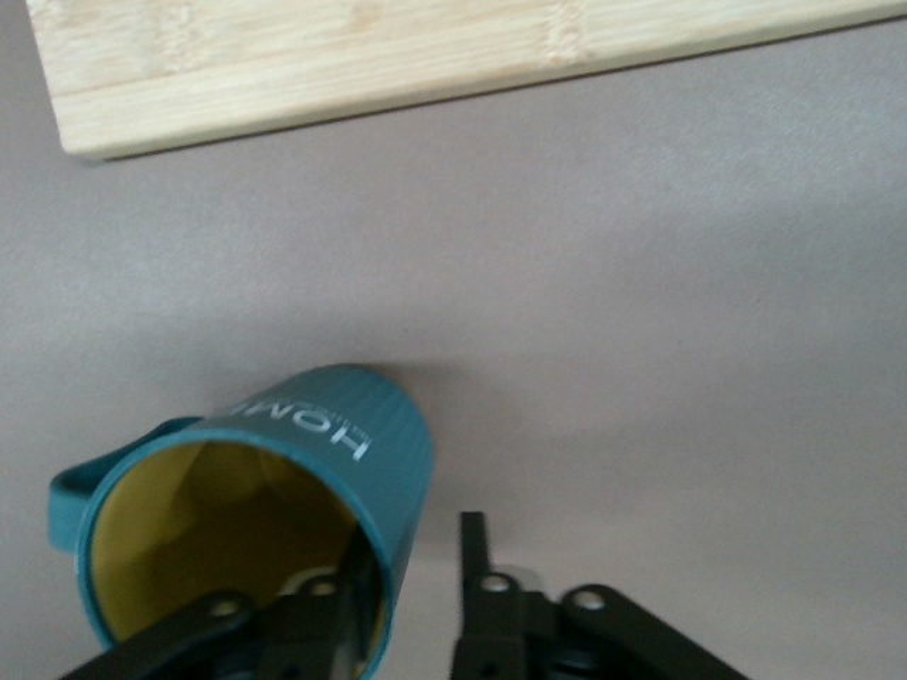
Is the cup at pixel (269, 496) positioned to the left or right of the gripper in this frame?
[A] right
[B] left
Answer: B
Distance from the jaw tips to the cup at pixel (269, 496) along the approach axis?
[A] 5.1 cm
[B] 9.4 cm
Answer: A
